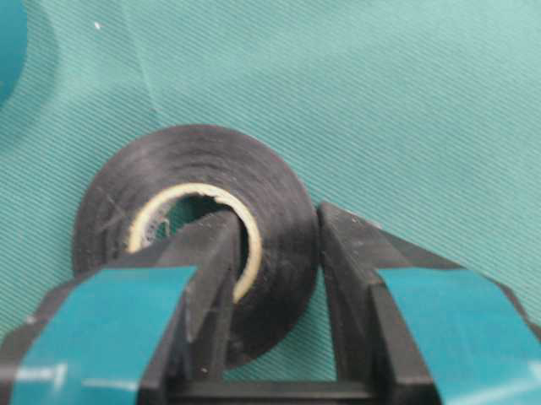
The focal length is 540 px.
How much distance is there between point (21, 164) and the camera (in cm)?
16.7

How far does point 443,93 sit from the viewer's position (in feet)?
0.525

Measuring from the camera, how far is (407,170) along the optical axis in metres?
0.160

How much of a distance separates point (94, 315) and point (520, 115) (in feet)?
0.436

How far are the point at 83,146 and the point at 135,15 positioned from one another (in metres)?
0.043

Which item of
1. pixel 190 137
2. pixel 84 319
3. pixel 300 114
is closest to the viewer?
pixel 84 319

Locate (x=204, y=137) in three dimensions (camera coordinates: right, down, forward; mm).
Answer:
(-15, -16, 142)

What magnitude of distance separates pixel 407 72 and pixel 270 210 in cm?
6.1

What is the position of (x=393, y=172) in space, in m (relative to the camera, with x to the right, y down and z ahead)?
(0.039, -0.008, 0.161)

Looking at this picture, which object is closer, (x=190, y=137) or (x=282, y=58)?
(x=190, y=137)

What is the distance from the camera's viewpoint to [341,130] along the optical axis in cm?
16.1

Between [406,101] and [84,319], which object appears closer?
[84,319]

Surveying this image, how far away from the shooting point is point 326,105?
0.162 meters

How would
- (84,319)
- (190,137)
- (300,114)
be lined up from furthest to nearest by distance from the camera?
(300,114), (190,137), (84,319)

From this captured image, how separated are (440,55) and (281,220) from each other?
0.071m

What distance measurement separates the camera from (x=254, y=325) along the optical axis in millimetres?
142

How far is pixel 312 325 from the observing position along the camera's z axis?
0.161m

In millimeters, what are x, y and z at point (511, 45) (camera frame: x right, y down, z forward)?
(74, -46, 159)

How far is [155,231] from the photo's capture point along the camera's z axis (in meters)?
0.148

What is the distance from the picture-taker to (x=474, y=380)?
0.075m

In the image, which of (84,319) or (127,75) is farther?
(127,75)

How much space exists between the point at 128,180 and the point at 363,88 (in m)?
0.074

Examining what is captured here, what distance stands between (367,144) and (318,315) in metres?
0.053
